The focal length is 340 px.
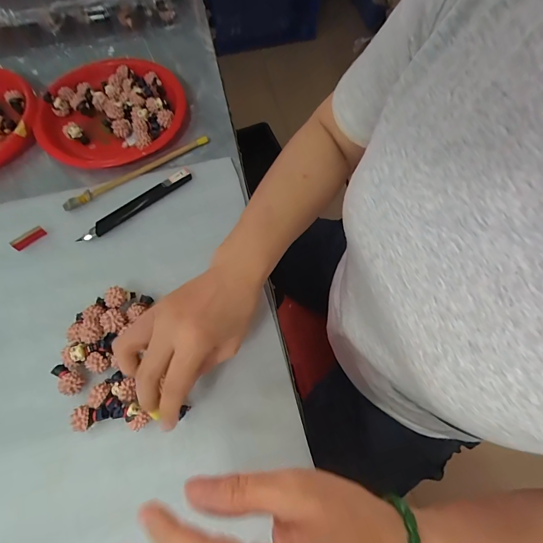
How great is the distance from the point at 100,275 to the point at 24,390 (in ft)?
0.394

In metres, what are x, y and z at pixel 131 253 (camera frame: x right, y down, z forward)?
(-0.148, -0.019, 0.357)

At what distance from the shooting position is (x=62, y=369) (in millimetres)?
301

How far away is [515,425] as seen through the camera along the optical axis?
18.8 centimetres

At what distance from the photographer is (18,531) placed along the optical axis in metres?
0.263

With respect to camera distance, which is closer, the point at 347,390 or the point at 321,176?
the point at 321,176

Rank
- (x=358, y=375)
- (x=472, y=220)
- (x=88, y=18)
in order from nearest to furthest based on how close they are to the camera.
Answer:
(x=472, y=220)
(x=358, y=375)
(x=88, y=18)

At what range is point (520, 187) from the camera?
16.9 cm

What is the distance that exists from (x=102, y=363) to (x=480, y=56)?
350 mm

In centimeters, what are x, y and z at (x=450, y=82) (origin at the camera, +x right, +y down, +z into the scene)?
(10.6, -11.2, 20.0)

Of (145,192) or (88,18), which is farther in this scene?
(88,18)

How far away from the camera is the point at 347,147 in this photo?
334 millimetres

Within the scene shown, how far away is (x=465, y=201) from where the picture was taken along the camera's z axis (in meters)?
0.195

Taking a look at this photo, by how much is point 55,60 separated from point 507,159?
630 millimetres

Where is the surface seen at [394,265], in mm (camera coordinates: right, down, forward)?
(90, -4, 249)

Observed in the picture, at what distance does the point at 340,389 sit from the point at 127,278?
12.52 inches

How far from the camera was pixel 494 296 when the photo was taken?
0.620 ft

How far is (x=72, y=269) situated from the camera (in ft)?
1.159

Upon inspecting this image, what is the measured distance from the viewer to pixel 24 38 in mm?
499

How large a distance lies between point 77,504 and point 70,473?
24 millimetres

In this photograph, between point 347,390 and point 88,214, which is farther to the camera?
point 347,390

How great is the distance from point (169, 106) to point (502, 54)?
1.243ft

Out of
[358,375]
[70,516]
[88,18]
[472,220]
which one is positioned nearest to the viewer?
[472,220]
